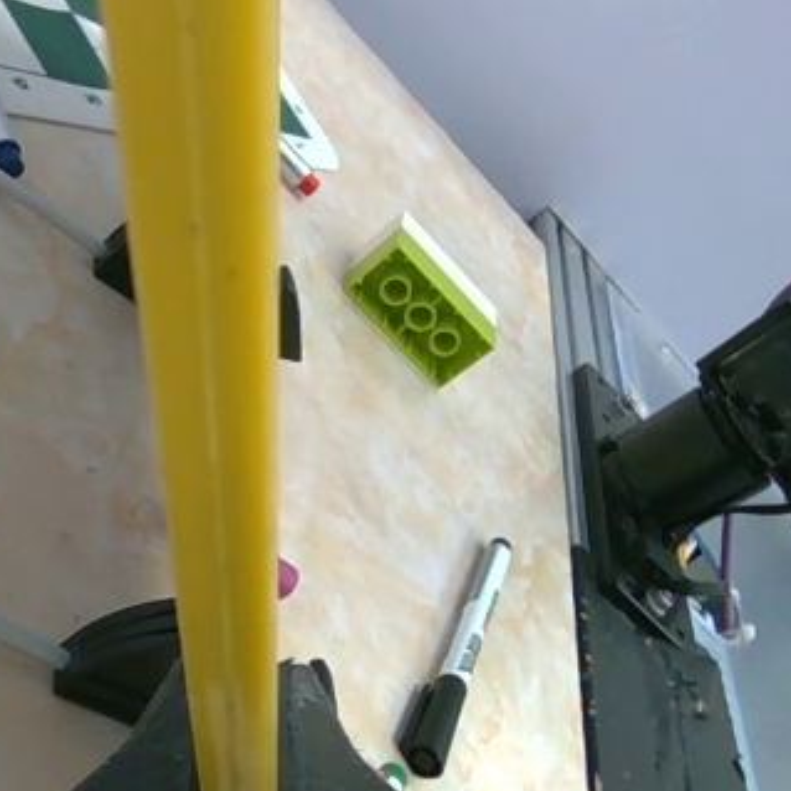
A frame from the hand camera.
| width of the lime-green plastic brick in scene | 4 centimetres |
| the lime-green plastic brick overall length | 7 centimetres |
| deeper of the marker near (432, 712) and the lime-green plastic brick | the lime-green plastic brick |
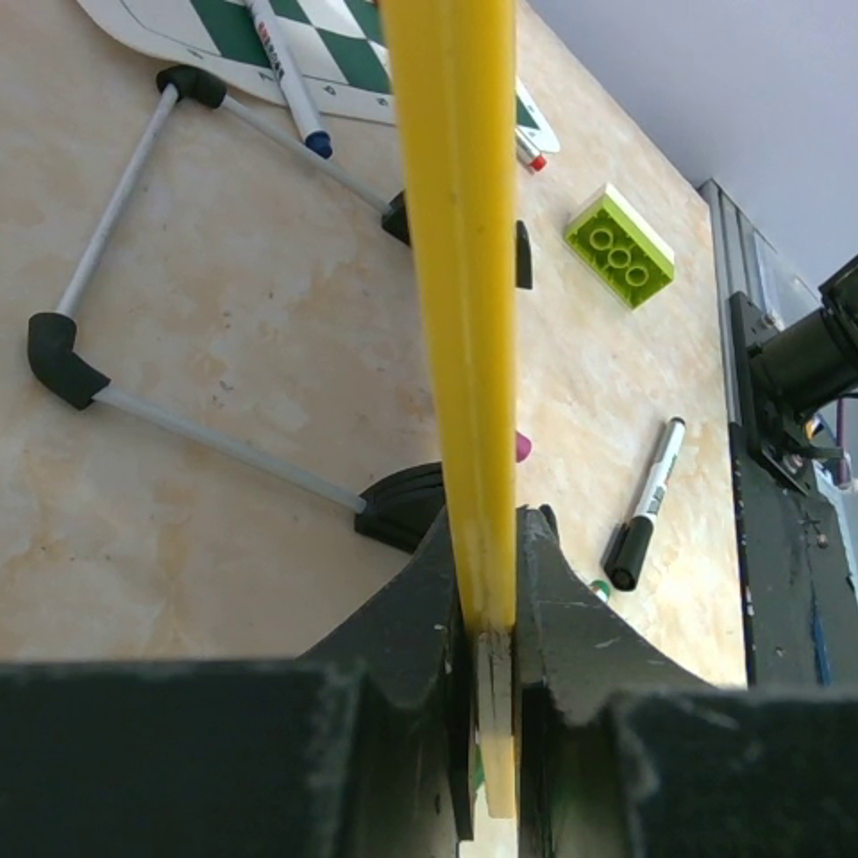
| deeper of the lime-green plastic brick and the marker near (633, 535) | the lime-green plastic brick |
